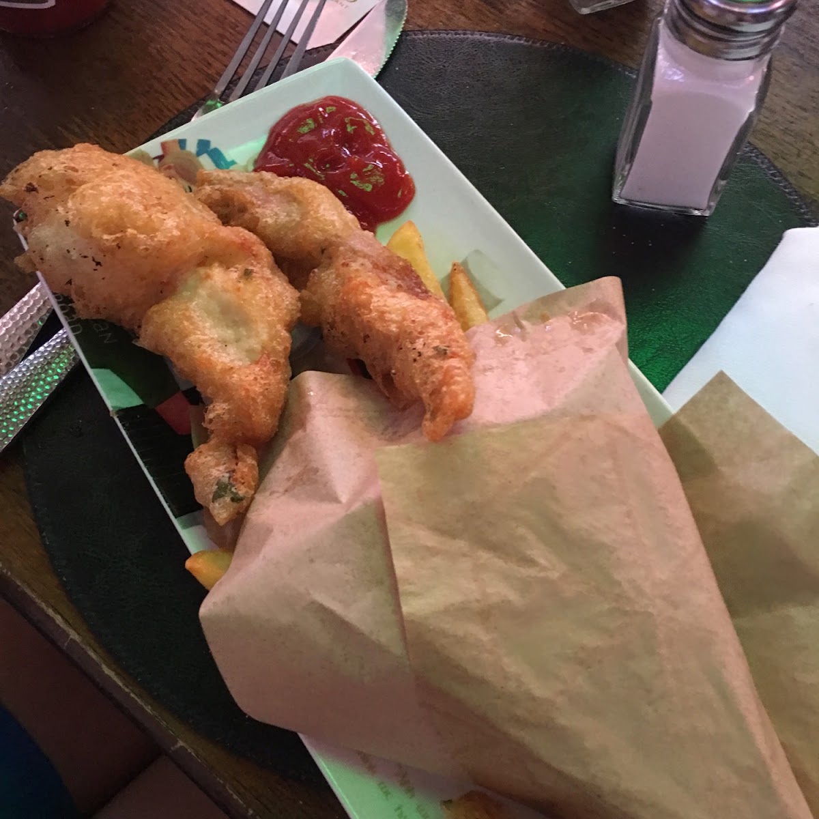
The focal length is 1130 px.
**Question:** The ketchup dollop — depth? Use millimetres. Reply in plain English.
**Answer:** Relative to the camera, the ketchup dollop sits at a depth of 451 millimetres.

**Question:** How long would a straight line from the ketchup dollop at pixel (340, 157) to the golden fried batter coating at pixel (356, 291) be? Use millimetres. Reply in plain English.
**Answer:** The distance separating the ketchup dollop at pixel (340, 157) and the golden fried batter coating at pixel (356, 291) is roughly 81 millimetres.

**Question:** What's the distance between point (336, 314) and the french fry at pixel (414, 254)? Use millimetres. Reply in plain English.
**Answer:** Going straight from point (336, 314) to the french fry at pixel (414, 254) covers 44 millimetres.

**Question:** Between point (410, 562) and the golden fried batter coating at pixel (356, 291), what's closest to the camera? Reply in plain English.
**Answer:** Of the two, point (410, 562) and the golden fried batter coating at pixel (356, 291), the one nearest the camera is point (410, 562).

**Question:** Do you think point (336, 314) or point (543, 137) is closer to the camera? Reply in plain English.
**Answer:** In the depth comparison of point (336, 314) and point (543, 137), the closer one is point (336, 314).

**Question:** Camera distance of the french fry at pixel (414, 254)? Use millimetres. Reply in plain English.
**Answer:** The french fry at pixel (414, 254) is at a depth of 427 millimetres.

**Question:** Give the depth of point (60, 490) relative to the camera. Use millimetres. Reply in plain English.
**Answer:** The estimated depth of point (60, 490) from the camera is 424 millimetres.

